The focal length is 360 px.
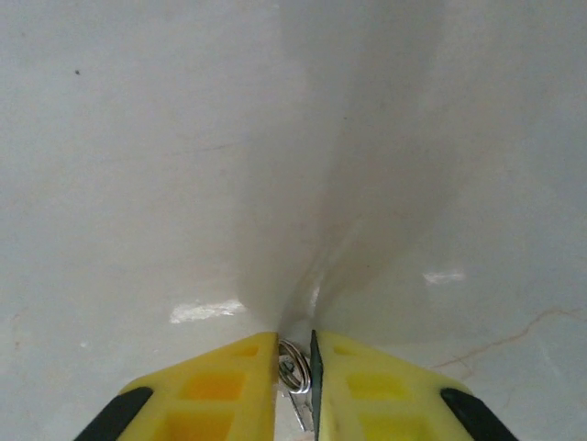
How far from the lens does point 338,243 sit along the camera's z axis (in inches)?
3.25

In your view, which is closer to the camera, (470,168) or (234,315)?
(470,168)

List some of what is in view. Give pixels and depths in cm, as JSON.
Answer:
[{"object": "key", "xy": [292, 368], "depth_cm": 10.0}]

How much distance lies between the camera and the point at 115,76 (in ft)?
0.239

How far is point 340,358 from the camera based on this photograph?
74mm

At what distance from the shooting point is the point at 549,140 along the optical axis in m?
0.067

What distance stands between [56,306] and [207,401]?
0.237 ft

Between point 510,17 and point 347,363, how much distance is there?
6.9 centimetres

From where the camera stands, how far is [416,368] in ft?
0.231

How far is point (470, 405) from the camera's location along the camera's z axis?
0.192 feet

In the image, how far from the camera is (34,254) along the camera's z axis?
0.097 metres

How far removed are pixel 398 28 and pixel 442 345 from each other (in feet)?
0.244

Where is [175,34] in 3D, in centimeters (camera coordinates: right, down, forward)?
(-2.2, -3.5, 6.8)

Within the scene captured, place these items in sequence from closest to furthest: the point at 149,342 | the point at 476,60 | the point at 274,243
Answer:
the point at 476,60
the point at 274,243
the point at 149,342

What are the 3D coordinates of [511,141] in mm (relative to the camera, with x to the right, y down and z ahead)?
(42, -15, 68)

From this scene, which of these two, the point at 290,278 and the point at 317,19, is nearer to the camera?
the point at 317,19

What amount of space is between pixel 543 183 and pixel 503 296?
28mm

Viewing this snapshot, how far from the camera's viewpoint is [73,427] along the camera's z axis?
5.23 inches
